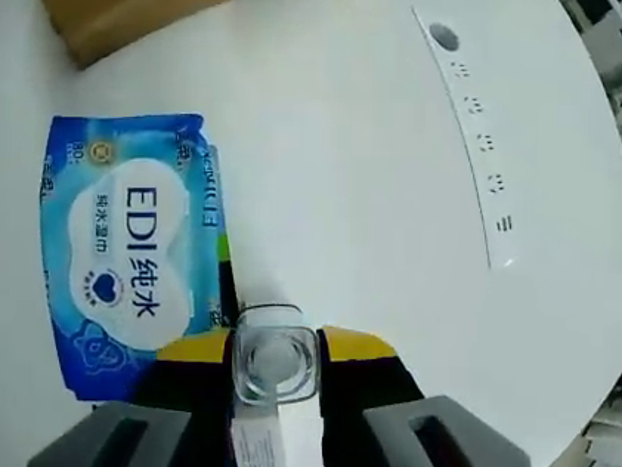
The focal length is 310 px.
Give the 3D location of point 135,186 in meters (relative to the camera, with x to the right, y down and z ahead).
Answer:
(-0.099, -0.025, 0.155)

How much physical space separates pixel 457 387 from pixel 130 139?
336 millimetres

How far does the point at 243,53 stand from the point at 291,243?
0.515 feet

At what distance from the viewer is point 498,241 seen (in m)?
0.270

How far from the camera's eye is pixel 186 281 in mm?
162

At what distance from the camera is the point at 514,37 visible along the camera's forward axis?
12.60 inches

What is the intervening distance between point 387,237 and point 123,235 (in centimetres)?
18.5

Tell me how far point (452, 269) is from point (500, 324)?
9.5 centimetres

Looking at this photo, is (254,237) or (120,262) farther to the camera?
(254,237)

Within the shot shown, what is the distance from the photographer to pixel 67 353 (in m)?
0.133

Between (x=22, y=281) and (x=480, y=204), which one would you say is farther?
(x=480, y=204)

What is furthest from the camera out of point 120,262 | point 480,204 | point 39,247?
point 480,204

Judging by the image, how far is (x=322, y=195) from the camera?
227 mm

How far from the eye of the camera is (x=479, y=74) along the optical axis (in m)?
0.284

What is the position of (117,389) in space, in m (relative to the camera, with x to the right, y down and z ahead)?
(-0.109, 0.097, 0.142)

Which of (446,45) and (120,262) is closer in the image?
(120,262)

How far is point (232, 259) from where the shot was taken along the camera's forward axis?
0.682ft

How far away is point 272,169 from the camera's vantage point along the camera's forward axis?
0.718ft

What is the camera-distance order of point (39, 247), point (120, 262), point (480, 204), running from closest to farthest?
point (120, 262)
point (39, 247)
point (480, 204)

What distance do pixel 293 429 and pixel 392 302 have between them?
0.127 metres

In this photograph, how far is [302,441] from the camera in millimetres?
212

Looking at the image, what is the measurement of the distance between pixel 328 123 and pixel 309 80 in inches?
1.59

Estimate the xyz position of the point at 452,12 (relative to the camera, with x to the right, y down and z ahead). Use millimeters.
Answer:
(188, -264, 287)
